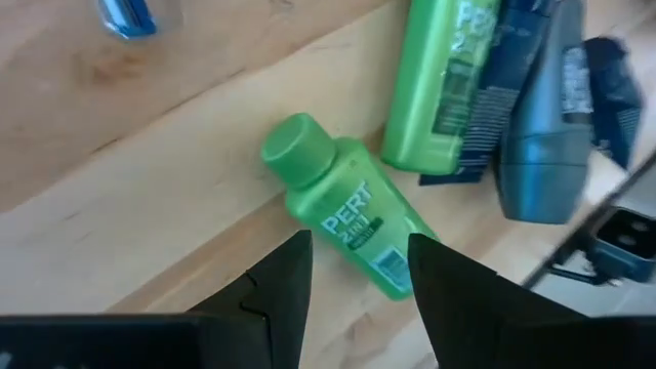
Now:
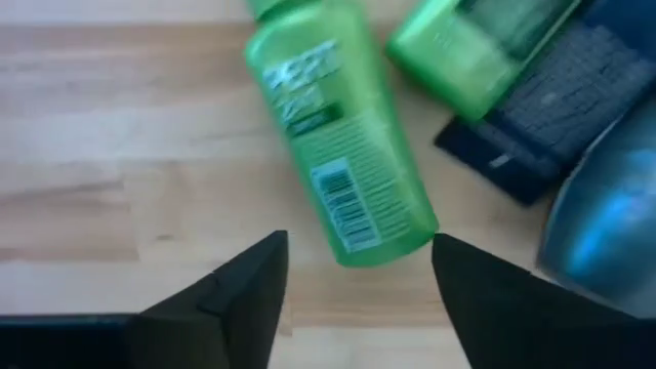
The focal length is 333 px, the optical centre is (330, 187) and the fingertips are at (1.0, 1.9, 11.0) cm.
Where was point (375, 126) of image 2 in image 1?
[401, 215]
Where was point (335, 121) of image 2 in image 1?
[379, 228]
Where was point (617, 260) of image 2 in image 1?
[550, 203]
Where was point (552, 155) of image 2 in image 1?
[486, 152]
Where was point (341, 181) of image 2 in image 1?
[392, 258]
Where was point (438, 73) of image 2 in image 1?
[428, 166]
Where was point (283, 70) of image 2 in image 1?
[337, 216]
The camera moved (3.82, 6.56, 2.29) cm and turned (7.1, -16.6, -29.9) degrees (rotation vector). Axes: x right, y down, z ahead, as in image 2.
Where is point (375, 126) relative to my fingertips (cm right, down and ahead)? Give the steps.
In image 1: (401, 215)
Lens distortion: small
Corrected for the turn = (401, 215) rotated by (-7.1, 16.6, 29.9) degrees = (471, 324)
Shift in y = 324 - 126 = 198 px
Pixels from centre = 324 - 187 = 137 px
Depth = (focal length * move down - pixels from centre * move ahead) / shift = (333 * 6.56 - 137 * 2.29) / 198 = (2184.48 - 313.73) / 198 = 1870.75 / 198 = 9.4 cm
Right of the camera = (x - centre x) * depth / focal length = (375 - 330) * 9.4 / 333 = 1.3 cm
Down from the camera = (y - centre y) * depth / focal length = (126 - 187) * 9.4 / 333 = -1.7 cm
From the fingertips = (right, down, depth) - fingertips = (1.3, -1.7, 9.4) - (1.0, 1.9, 11.0) = (0.3, -3.6, -1.6) cm
Is that point where the fingertips would close? no
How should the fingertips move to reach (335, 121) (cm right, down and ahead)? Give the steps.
In image 1: (379, 228)
Lens distortion: small
Corrected for the turn = (379, 228) rotated by (-7.1, 16.6, 29.9) degrees = (441, 322)
Shift in y = 322 - 121 = 201 px
Pixels from centre = 322 - 187 = 135 px
Depth = (focal length * move down - pixels from centre * move ahead) / shift = (333 * 6.56 - 135 * 2.29) / 201 = (2184.48 - 309.15) / 201 = 1875.33 / 201 = 9.3 cm
Right of the camera = (x - centre x) * depth / focal length = (335 - 330) * 9.3 / 333 = 0.1 cm
Down from the camera = (y - centre y) * depth / focal length = (121 - 187) * 9.3 / 333 = -1.8 cm
From the fingertips = (right, down, depth) - fingertips = (0.1, -1.8, 9.3) - (1.0, 1.9, 11.0) = (-0.9, -3.7, -1.7) cm
Is that point where the fingertips would close? no
